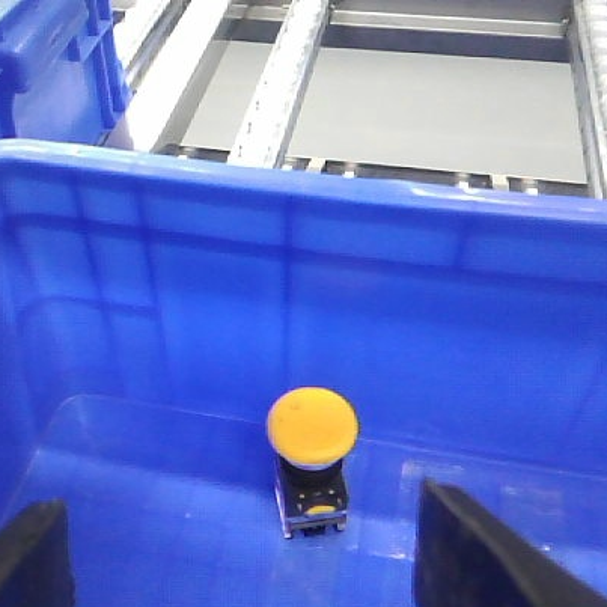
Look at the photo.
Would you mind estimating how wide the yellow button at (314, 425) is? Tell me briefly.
Somewhere near 0.037 meters.
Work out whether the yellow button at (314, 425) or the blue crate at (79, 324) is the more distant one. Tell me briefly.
The blue crate, by depth.
